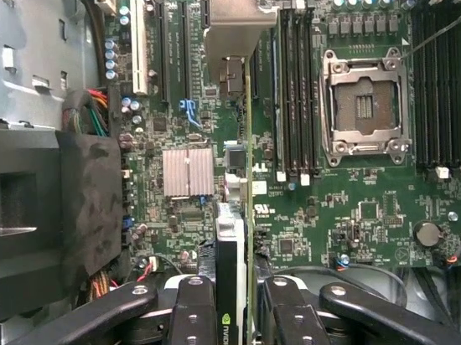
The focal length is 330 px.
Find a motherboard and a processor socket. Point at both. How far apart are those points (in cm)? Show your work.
Motherboard: at (346, 132), depth ≈ 28.6 cm
Processor socket: at (363, 100), depth ≈ 28.8 cm
Difference in the image plane ≈ 3.2 cm
Depth difference = 28.8 - 28.6 = 0.2 cm
Total distance = √(difference in the image plane² + depth difference²) = √(3.2² + 0.2²) = 3.2 cm
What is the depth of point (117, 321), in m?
0.087
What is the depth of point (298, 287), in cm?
11.1
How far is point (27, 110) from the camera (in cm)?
19.8
